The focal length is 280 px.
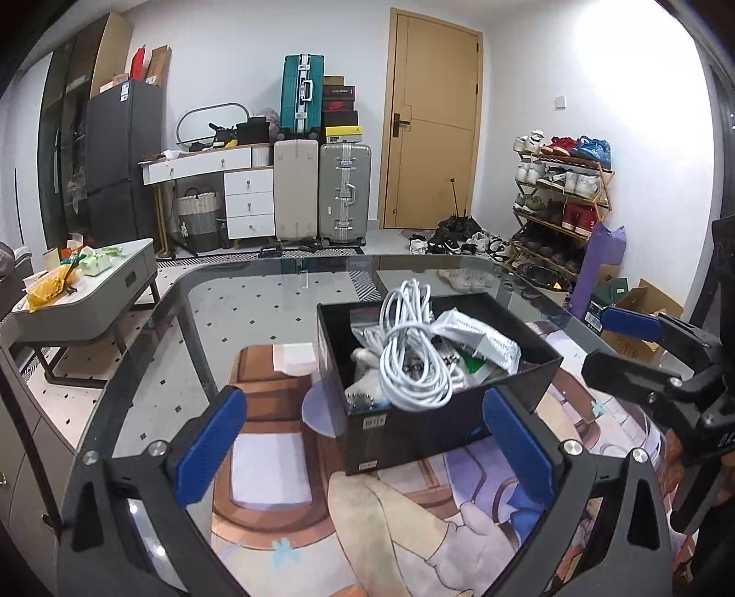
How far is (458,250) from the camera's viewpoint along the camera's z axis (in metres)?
1.884

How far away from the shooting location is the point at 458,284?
53.1cm

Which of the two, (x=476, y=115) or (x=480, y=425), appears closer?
(x=480, y=425)

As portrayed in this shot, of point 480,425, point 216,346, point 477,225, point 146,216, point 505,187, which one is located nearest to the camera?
point 480,425

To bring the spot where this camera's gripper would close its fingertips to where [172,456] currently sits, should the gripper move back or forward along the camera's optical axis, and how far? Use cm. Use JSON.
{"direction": "back", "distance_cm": 7.4}

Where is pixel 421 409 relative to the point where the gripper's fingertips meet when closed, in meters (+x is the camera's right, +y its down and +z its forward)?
(0.030, 0.020, 0.010)

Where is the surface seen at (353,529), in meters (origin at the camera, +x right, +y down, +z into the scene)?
(-0.008, 0.142, 0.137)

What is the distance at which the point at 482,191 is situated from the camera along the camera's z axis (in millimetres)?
2430

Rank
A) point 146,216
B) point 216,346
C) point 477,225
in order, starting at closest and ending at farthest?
point 216,346, point 146,216, point 477,225

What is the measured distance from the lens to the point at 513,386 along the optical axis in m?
0.172

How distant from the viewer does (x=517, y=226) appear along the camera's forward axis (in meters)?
2.022

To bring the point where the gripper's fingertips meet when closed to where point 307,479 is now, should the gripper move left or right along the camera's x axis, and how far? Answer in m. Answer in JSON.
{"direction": "left", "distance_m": 0.041}

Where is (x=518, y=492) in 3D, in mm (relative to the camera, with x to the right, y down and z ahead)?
(115, 141, 154)

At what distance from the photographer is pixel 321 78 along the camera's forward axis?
4.667ft

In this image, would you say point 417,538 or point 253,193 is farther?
point 253,193

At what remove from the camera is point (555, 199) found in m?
1.438

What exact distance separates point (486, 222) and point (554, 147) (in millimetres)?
1263

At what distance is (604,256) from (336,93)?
1982 millimetres

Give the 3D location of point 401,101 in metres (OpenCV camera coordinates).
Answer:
(0.309, -1.746, 1.951)

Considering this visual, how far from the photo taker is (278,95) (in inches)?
65.83

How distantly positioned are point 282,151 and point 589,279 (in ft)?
6.473

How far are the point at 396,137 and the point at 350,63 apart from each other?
799 millimetres

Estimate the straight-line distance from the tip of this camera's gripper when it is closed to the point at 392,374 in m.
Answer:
0.031

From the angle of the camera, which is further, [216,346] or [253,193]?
[253,193]

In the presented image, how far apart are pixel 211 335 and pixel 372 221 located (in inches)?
90.91

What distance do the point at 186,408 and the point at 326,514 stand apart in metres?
0.174

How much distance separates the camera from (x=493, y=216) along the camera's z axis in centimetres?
232.9
